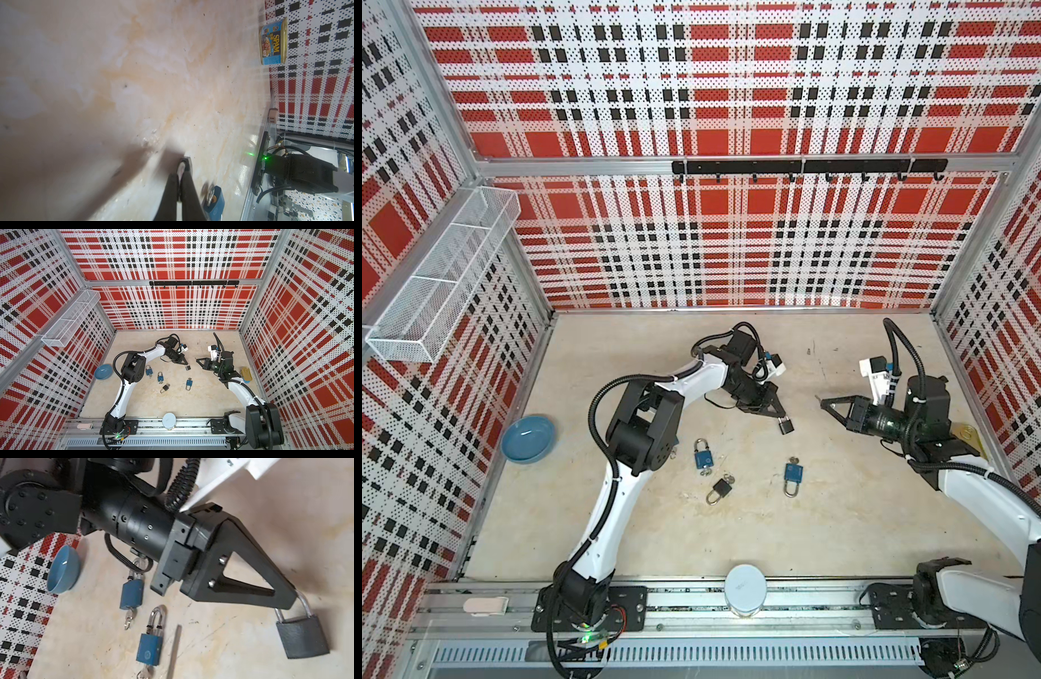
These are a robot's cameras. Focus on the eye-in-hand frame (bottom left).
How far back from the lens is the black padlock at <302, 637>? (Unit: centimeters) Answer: Looks like 24.2 centimeters.
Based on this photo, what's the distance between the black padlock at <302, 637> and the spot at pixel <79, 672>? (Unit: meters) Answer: That's roughly 0.417 meters.
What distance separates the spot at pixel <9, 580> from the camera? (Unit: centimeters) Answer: Roughly 72.8 centimeters from the viewpoint.
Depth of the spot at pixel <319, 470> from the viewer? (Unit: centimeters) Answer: Looks like 28.9 centimeters.
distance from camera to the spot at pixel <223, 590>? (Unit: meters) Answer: Roughly 0.245 meters.
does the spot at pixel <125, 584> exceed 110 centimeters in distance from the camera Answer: no
